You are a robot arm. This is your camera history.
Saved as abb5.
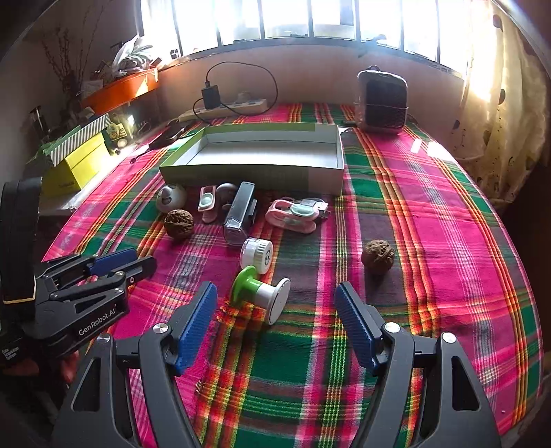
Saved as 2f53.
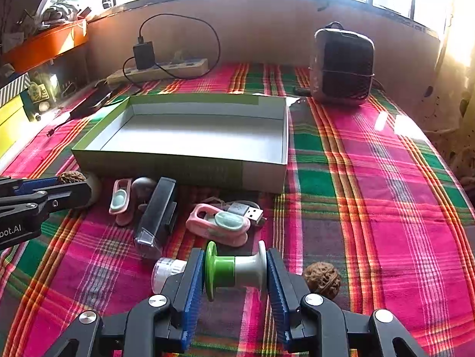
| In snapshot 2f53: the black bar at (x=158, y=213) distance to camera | 17.3 cm. |
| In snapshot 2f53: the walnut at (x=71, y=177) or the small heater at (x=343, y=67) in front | The walnut. |
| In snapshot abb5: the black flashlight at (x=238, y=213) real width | 2.4 cm. |
